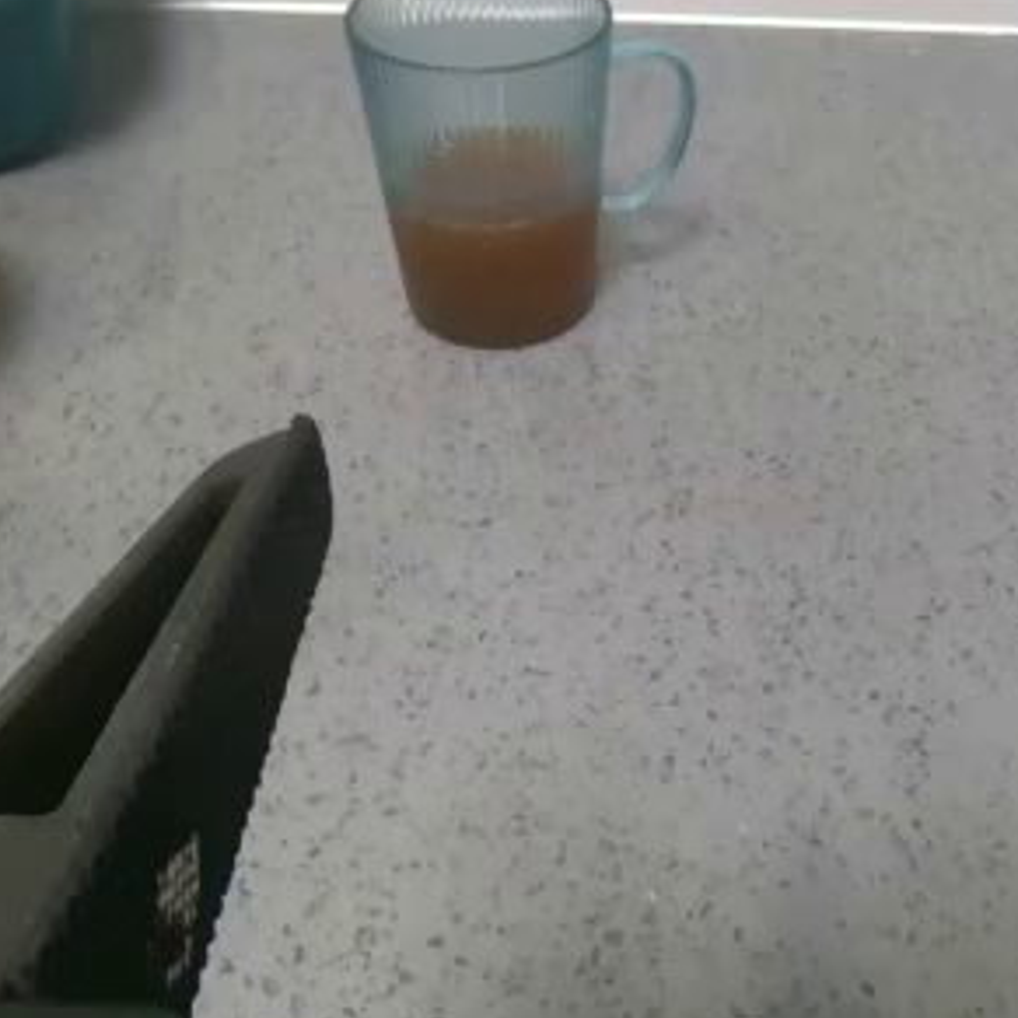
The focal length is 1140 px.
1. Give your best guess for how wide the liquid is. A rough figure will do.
That'd be about 7 cm.
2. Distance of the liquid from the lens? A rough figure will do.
37 cm.
